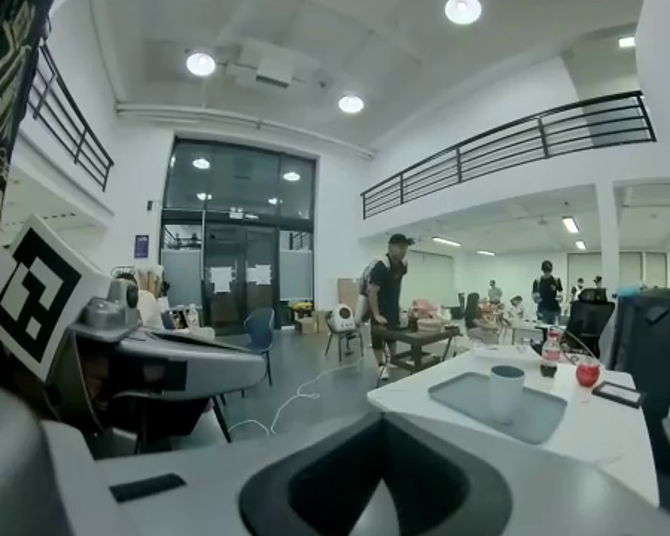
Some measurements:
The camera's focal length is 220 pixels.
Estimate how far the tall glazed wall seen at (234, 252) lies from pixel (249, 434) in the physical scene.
4.41 m.
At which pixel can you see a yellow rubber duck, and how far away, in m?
No yellow rubber duck in view.
